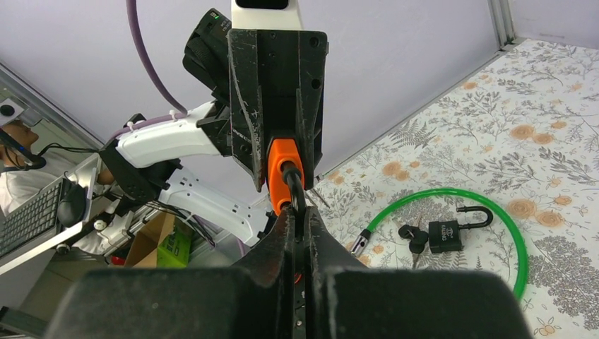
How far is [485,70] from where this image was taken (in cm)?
77.5

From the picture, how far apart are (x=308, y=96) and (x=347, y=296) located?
20.4cm

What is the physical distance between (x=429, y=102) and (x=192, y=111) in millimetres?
711

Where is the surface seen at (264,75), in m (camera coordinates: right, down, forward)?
(-0.030, -0.077, 0.242)

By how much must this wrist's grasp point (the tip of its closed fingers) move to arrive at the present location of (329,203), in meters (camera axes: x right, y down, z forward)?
(0.068, 0.058, 0.612)

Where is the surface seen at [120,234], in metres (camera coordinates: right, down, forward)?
(-0.788, 0.265, 1.313)

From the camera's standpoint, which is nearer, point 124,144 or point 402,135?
point 124,144

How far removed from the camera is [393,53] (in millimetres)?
800

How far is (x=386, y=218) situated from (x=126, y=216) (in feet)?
4.054

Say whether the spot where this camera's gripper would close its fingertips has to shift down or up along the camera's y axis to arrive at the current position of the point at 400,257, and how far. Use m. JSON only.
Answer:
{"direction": "down", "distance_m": 0.137}

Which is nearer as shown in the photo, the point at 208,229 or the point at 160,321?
the point at 160,321

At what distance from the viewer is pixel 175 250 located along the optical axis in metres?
0.896

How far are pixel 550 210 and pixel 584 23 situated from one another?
450mm

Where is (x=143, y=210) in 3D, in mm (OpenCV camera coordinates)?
(-723, 172, 1378)

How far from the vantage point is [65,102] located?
2.236 ft

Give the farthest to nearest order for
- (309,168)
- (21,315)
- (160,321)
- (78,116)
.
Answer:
1. (21,315)
2. (78,116)
3. (309,168)
4. (160,321)

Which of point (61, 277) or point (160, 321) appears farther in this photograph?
point (61, 277)

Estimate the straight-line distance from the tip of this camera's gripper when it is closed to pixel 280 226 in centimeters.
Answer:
4.0

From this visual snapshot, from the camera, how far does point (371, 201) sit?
688 mm

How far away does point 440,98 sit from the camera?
31.36 inches

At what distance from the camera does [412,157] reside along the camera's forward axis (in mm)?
713

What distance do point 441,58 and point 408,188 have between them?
1.397ft

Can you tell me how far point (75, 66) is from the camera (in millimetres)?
650

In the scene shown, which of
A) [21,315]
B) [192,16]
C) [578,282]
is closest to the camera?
[578,282]

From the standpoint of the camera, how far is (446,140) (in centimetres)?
68.9

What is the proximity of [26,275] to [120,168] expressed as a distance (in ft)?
7.194

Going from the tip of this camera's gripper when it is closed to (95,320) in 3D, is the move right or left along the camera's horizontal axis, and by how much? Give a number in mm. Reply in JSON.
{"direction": "left", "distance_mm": 20}
